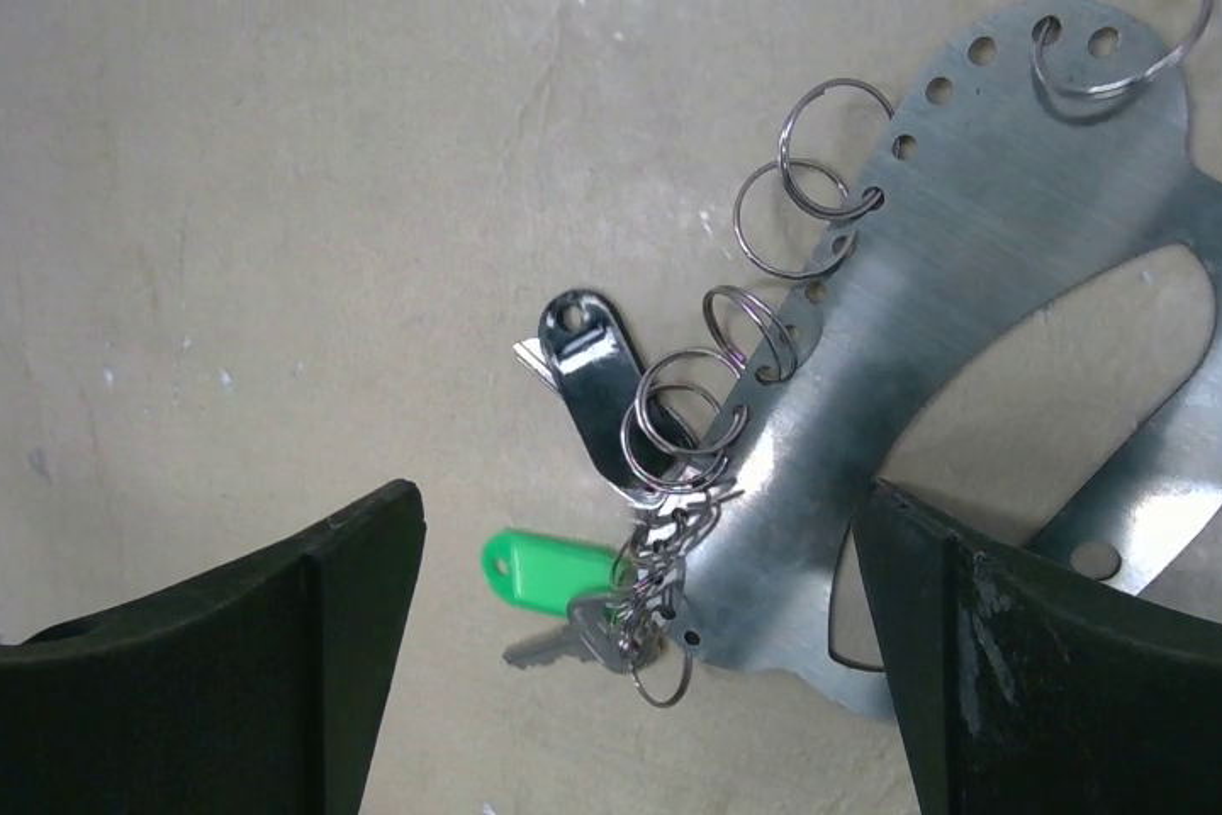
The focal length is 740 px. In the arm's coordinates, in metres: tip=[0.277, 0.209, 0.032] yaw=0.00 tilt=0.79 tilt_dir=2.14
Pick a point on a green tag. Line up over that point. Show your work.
Green tag: pixel (545, 569)
Where the gripper would land: (679, 469)
Error right in the image ≈ -0.039 m
Error up in the image ≈ -0.034 m
Image right, in the arm's axes = (cos(yaw), sin(yaw)) = (cos(0.00), sin(0.00)) = (1.000, 0.000)
Image up, in the arm's axes = (-sin(yaw), cos(yaw)) = (0.000, 1.000)
Move = error right × image right + error up × image up = -0.039 × (1.000, 0.000) + (-0.034) × (0.000, 1.000) = (-0.039, -0.034) m
Goal = tip + move = (0.277, 0.209) + (-0.039, -0.034) = (0.238, 0.175) m
Distance to move = √((-0.039)² + (-0.034)²) = 0.052 m
Lined up before the move (within 0.02 m)? 0.052 ≥ 0.02, so no
